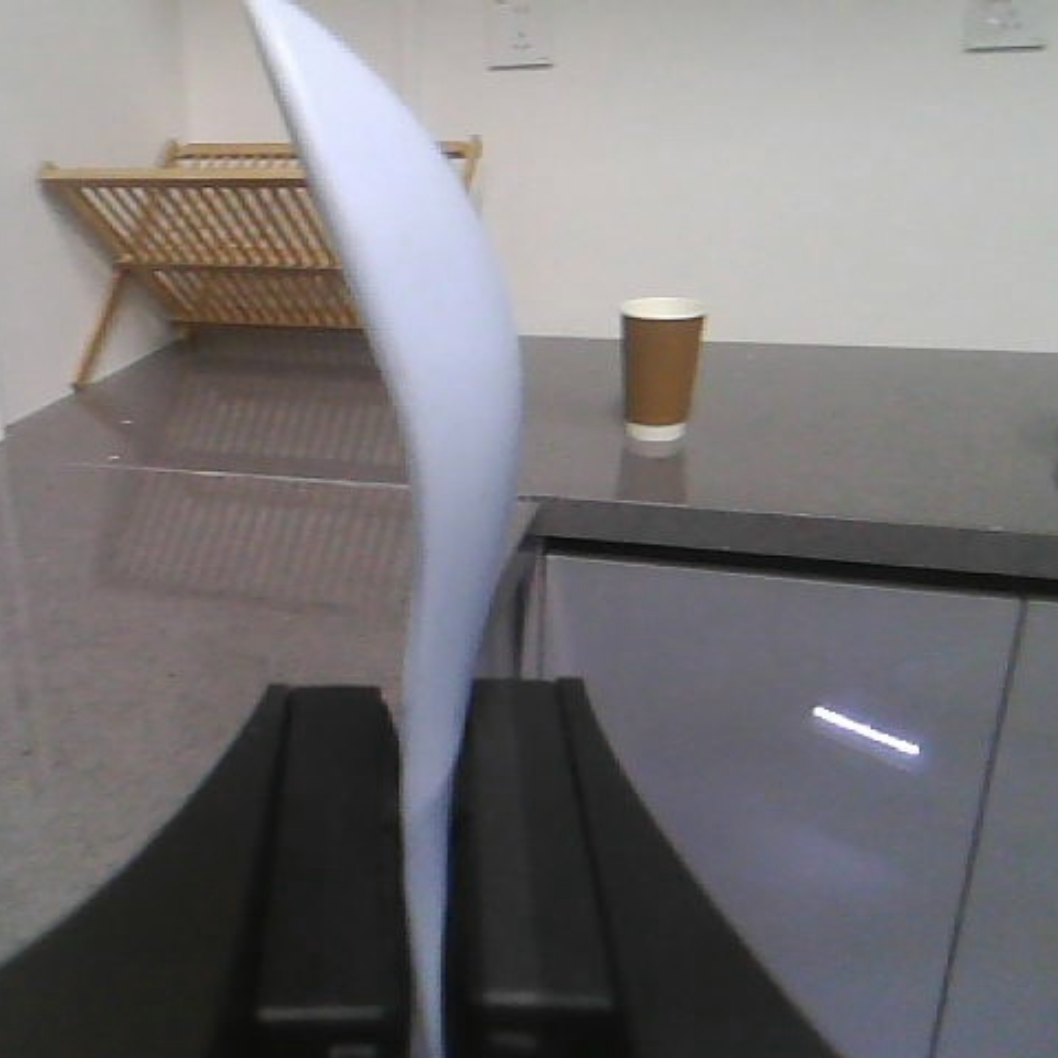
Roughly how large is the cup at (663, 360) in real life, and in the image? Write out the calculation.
Real size ~ 14.8 cm
Opposite edges: (663, 298), (663, 439)
Size in the image = 439 - 298 = 141 px
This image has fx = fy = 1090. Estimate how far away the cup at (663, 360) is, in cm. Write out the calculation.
Distance = focal length * real size / size in the image = 1090 * 14.8 / 141 = 114.4 cm
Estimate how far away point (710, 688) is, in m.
1.015
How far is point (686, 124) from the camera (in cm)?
140.4
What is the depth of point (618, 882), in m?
0.086
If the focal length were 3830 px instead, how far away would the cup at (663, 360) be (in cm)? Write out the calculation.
Distance = focal length * real size / size in the image = 3830 * 14.8 / 141 = 402.0 cm
